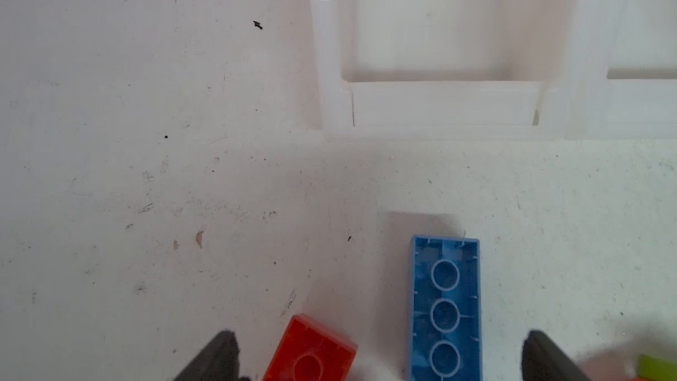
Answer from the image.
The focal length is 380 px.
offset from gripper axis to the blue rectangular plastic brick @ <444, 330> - Right: 3.1 centimeters and down: 5.9 centimeters
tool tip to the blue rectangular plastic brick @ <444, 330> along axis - 5.3 centimeters
